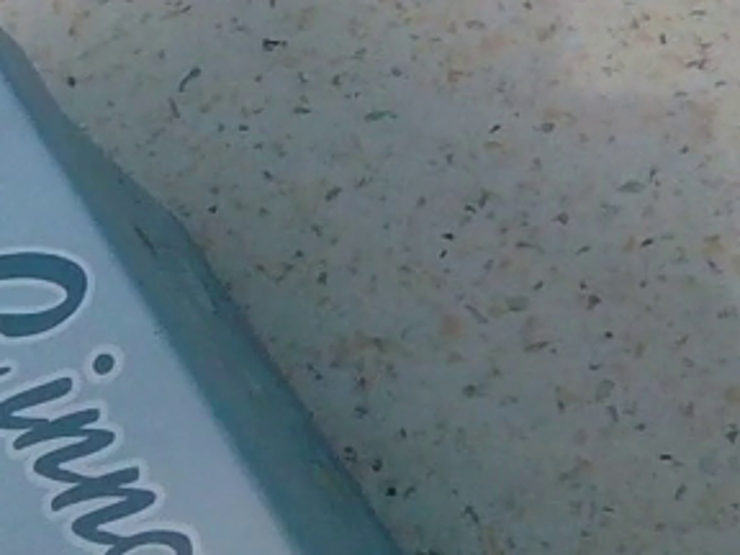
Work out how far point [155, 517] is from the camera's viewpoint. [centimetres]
Looks like 10 cm.

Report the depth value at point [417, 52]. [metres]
Its depth is about 0.21 m.

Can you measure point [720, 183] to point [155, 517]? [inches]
Approximately 5 in.

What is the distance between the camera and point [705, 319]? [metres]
Roughly 0.17 m from the viewpoint.

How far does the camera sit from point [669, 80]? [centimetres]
Looks like 19 cm.

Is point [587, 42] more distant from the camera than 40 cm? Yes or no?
no

